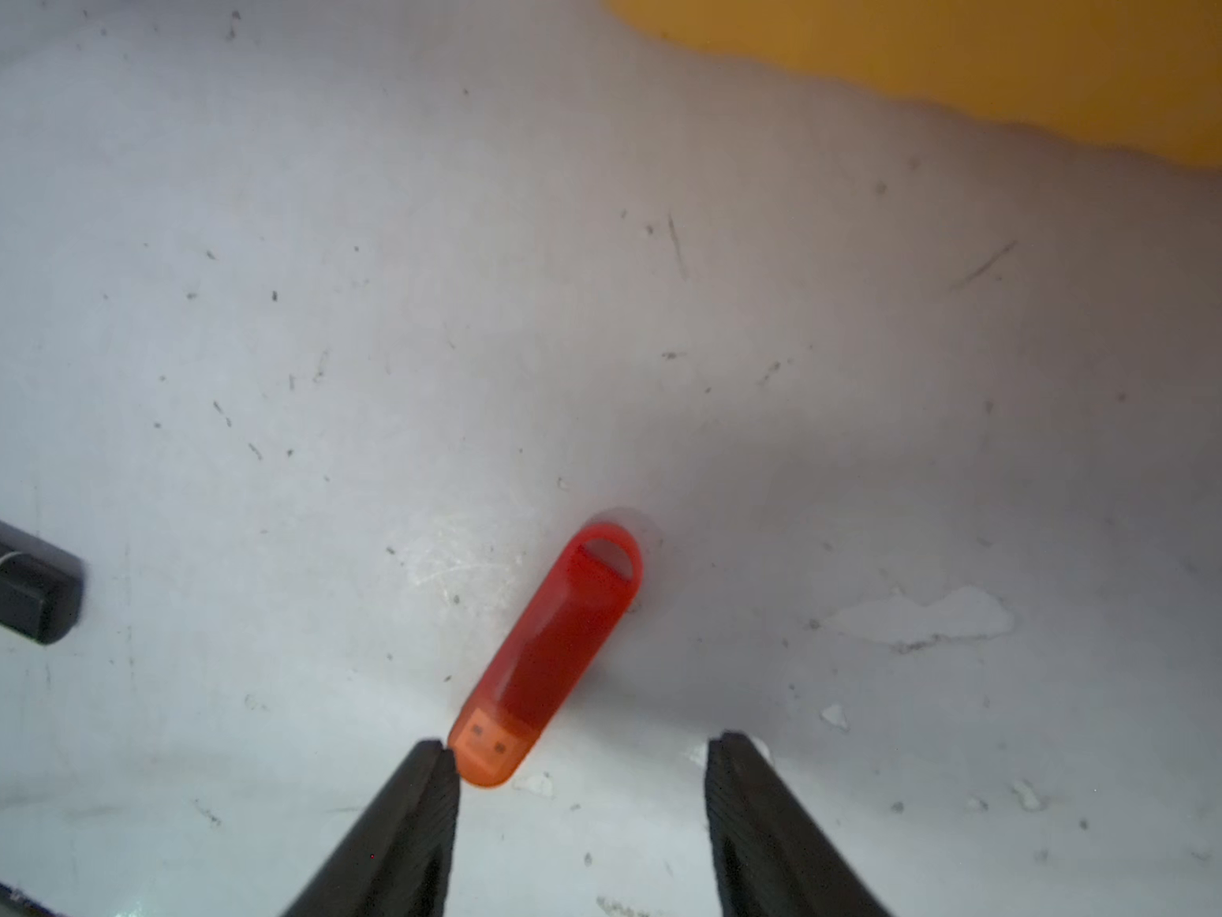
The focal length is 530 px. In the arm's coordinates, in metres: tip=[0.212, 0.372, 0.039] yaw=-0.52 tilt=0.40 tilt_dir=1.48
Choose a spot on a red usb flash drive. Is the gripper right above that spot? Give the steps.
Red usb flash drive: pixel (549, 647)
Spot straight below the gripper: (598, 695)
Error right in the image ≈ -0.009 m
Error up in the image ≈ 0.013 m
Image right, in the arm's axes = (cos(yaw), sin(yaw)) = (cos(-0.52), sin(-0.52)) = (0.868, -0.497)
Image up, in the arm's axes = (-sin(yaw), cos(yaw)) = (0.497, 0.868)
Move = error right × image right + error up × image up = -0.009 × (0.868, -0.497) + 0.013 × (0.497, 0.868) = (-0.001, 0.016) m
Target = tip + move = (0.212, 0.372) + (-0.001, 0.016) = (0.211, 0.388) m
Distance to move = √((-0.001)² + 0.016²) = 0.016 m
Lined up (within 0.02 m)? 0.016 < 0.02, so yes
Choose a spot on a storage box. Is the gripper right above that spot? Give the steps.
Storage box: pixel (1059, 75)
Spot straight below the gripper: (598, 695)
Error right in the image ≈ 0.078 m
Error up in the image ≈ 0.111 m
Image right, in the arm's axes = (cos(yaw), sin(yaw)) = (cos(-0.52), sin(-0.52)) = (0.868, -0.497)
Image up, in the arm's axes = (-sin(yaw), cos(yaw)) = (0.497, 0.868)
Move = error right × image right + error up × image up = 0.078 × (0.868, -0.497) + 0.111 × (0.497, 0.868) = (0.123, 0.058) m
Target = tip + move = (0.212, 0.372) + (0.123, 0.058) = (0.335, 0.430) m
Distance to move = √(0.123² + 0.058²) = 0.136 m
Lined up (within 0.02 m)? 0.136 ≥ 0.02, so no
